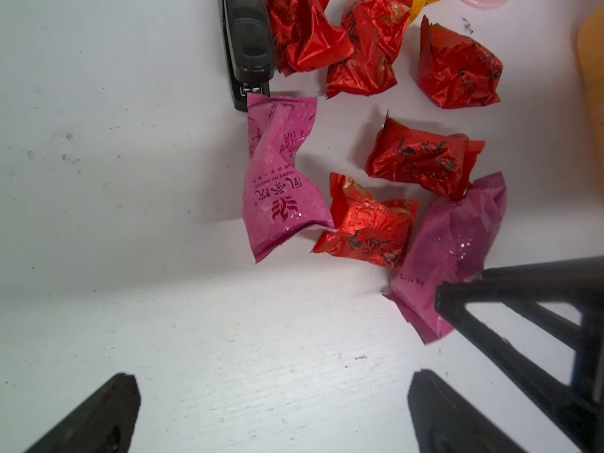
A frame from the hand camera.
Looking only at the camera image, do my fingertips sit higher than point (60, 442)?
Yes.
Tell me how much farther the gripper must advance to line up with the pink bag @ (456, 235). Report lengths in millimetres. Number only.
110
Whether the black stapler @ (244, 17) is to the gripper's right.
No.
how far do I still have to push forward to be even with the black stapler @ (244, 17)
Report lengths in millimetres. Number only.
171
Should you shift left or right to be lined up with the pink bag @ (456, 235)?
right
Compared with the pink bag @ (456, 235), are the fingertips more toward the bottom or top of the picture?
Bottom.
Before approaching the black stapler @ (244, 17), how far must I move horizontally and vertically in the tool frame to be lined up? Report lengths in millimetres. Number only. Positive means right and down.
(-22, -116)
